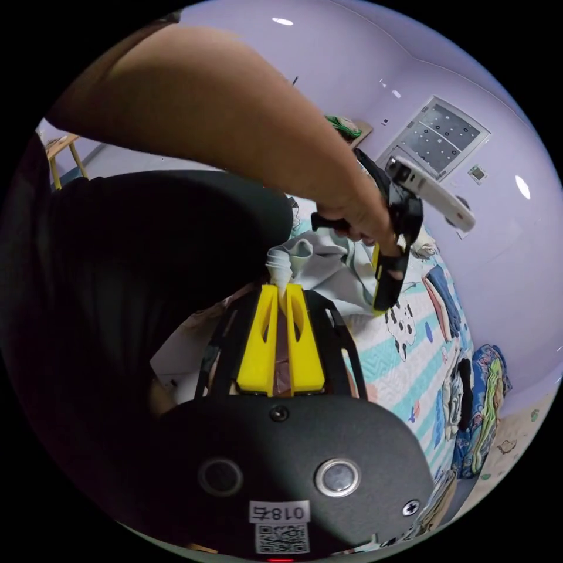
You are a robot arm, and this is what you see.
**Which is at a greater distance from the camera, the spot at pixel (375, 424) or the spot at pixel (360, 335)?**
Checking the spot at pixel (375, 424) against the spot at pixel (360, 335), the farther from the camera turns out to be the spot at pixel (360, 335).

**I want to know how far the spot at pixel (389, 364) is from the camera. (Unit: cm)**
In this image, the depth of the spot at pixel (389, 364) is roughly 28.3 cm.

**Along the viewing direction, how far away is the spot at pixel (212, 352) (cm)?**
The image puts the spot at pixel (212, 352) at a depth of 7.1 cm.

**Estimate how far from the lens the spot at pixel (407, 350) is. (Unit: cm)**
The distance from the camera to the spot at pixel (407, 350) is 33.4 cm.

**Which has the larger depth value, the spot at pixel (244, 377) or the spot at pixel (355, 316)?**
Seen from the camera, of the spot at pixel (244, 377) and the spot at pixel (355, 316) the further one is the spot at pixel (355, 316).

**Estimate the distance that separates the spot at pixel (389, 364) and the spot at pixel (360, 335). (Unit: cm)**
As the crow flies, the spot at pixel (389, 364) to the spot at pixel (360, 335) is 10.3 cm.

